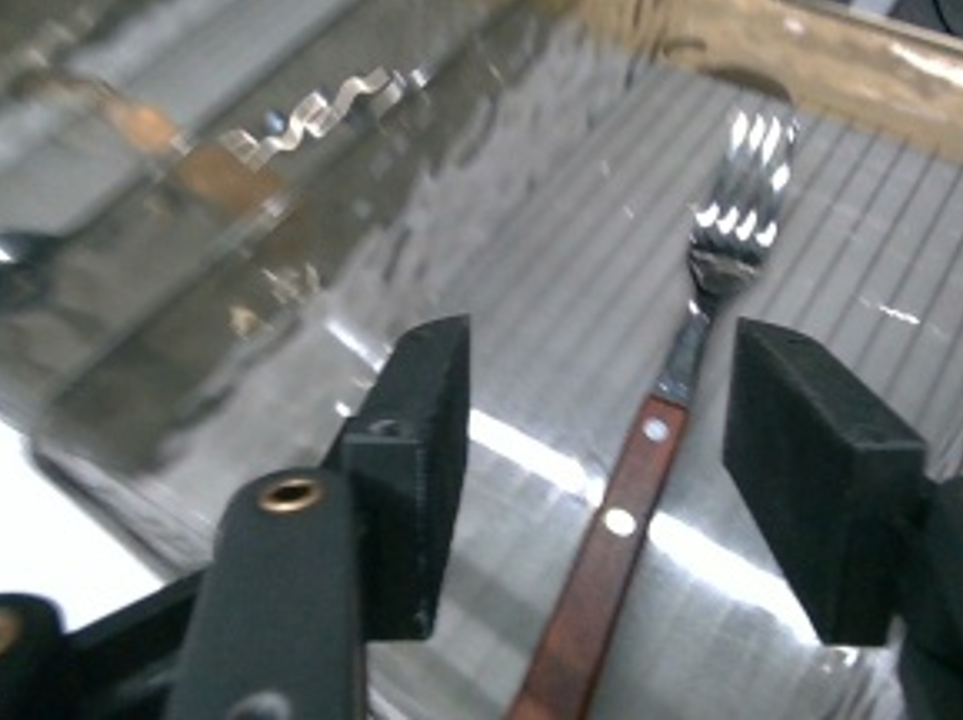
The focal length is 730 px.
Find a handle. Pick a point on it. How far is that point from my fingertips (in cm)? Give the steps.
Where the fingertips would meet: at (586, 362), depth ≈ 11.2 cm
Handle: at (561, 678), depth ≈ 16.8 cm
Forward = object depth − fingertip depth = 16.8 − 11.2 = 5.6 cm
Right of the fingertips ≈ -0.1 cm
Down from the fingertips ≈ 7.7 cm
Total distance = √(forward² + right² + down²) = √(5.6² + (-0.1)² + 7.7²) = 9.5 cm
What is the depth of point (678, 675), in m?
0.171
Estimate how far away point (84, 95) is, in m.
0.298
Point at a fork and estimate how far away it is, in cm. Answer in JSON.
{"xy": [734, 231], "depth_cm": 22.6}
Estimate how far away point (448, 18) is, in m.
0.233
